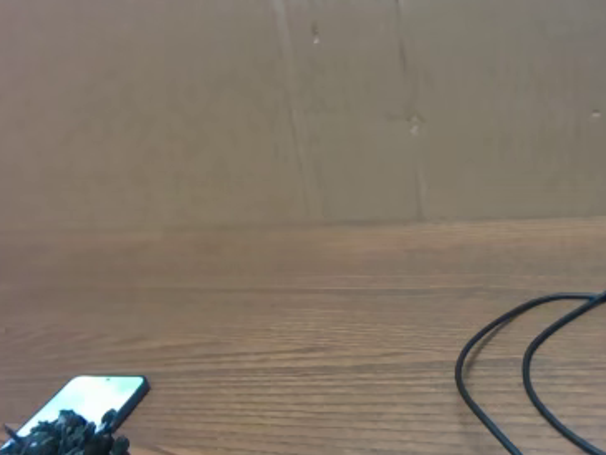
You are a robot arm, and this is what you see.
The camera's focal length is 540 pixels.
- depth of the cardboard wall at pixel <377, 85>: 604 millimetres
- depth of the spot at pixel <576, 294>: 429 millimetres
- camera-to-spot at pixel <508, 98> distance: 551 millimetres
- the cardboard wall at pixel <377, 85> ↔ the spot at pixel <317, 273> distance: 220 millimetres
- the spot at pixel <301, 324> camera depth: 487 millimetres
- farther from lens, the spot at pixel <203, 445> or the spot at pixel <390, 82>: the spot at pixel <390, 82>
- d(the spot at pixel <508, 98>, the spot at pixel <24, 322>): 570 millimetres
